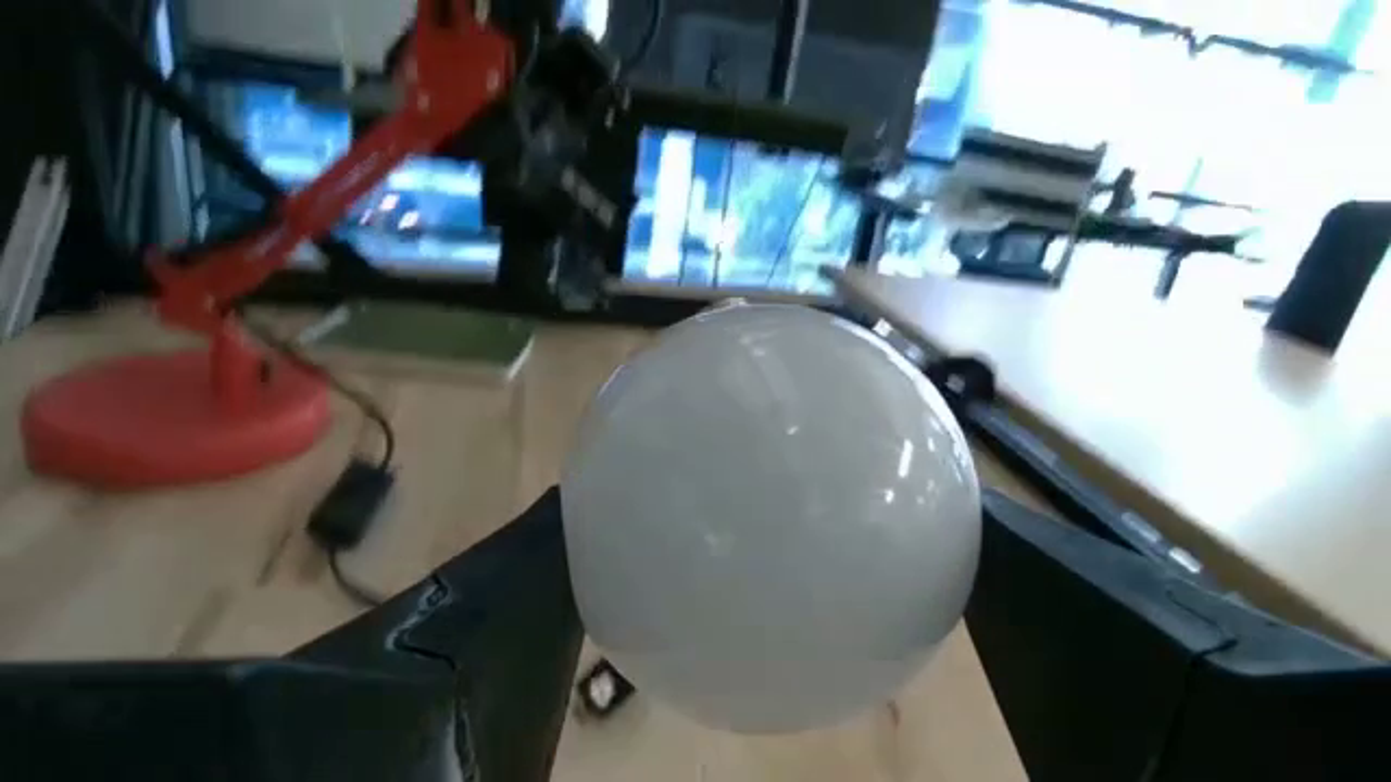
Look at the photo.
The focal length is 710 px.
Operator: how wide would u say the white globe located at (x=770, y=489) is
Report lengths in cm. Just the number.
Robot: 5.3
Operator: Checking: how far is the white globe located at (x=770, y=489) from my camera right now? Report lengths in cm. Just the number.
Robot: 8.2
